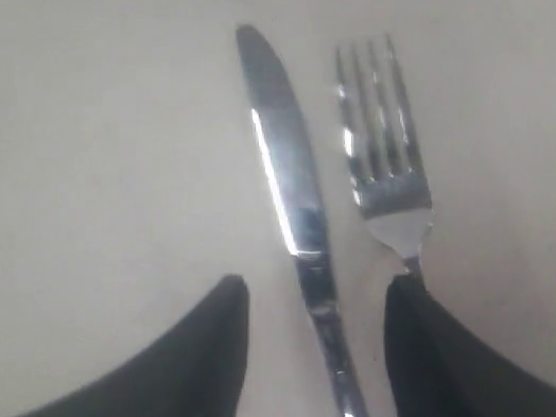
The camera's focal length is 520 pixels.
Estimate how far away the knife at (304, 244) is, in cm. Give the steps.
True size ≈ 1.6 cm
Edges: (287, 249), (328, 239)
Size in the image = √((328 - 287)² + (249 - 239)²) = 42 px
Distance from the camera = focal length × true size / size in the image = 520 × 1.6 / 42 = 19.8 cm
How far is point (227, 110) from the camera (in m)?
0.201
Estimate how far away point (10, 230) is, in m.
0.207
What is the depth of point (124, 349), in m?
0.201
